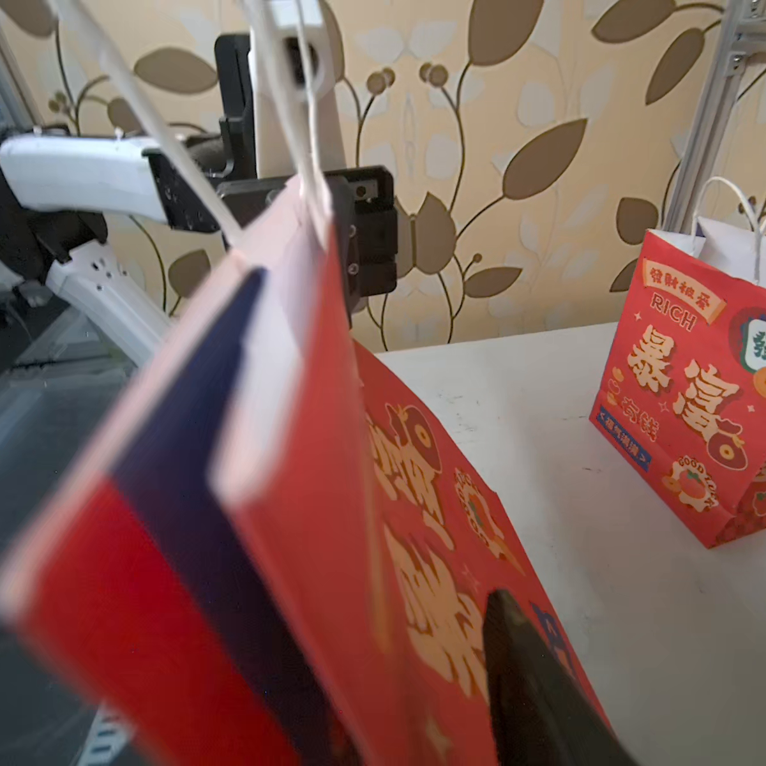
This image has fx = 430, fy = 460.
> Does reaching the bag at pixel (x=753, y=333) mean moving the hand left or right? Answer in a sentence.
The answer is right.
> From the tips of the fingers, how far forward along the approach axis is the bag at pixel (x=753, y=333)? Tell me briefly.
Close to 289 mm.
